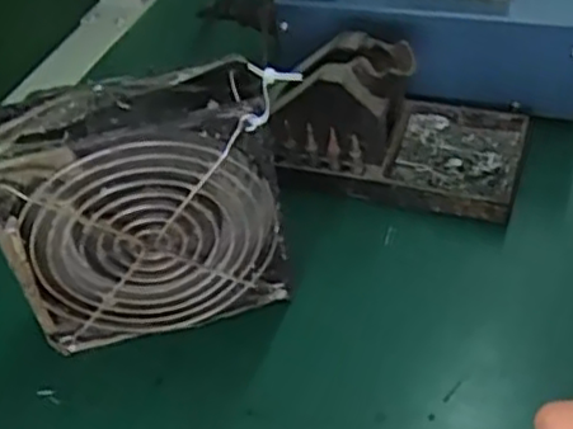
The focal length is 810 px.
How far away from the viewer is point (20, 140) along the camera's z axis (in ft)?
1.07

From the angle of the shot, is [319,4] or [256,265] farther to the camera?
[319,4]

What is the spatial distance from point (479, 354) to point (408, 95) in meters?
0.18

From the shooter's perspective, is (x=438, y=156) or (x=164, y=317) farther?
(x=438, y=156)

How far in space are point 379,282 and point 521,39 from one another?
15.7 centimetres

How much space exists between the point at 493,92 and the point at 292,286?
173 millimetres

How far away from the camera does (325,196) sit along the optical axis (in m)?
0.45

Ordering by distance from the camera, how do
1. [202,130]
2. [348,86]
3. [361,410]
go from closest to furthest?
[202,130]
[361,410]
[348,86]

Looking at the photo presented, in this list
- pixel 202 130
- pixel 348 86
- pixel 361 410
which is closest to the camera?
pixel 202 130

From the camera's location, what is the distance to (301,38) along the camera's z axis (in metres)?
0.50

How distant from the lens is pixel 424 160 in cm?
46.2

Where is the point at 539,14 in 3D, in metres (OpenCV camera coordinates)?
(0.137, -0.109, 0.442)

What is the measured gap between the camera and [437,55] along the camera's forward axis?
0.47m

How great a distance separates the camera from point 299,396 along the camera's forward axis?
0.37 metres

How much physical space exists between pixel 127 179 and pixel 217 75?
0.06 metres

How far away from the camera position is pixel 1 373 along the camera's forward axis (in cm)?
38.9

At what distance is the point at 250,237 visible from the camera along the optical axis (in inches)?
14.49

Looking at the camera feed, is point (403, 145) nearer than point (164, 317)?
No

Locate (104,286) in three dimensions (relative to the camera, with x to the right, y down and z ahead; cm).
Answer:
(-8.3, 3.3, 36.9)

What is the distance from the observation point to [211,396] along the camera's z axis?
0.37m

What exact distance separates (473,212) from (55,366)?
225mm

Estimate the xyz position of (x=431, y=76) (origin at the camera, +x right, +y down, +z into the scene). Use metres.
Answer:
(0.085, -0.081, 0.476)
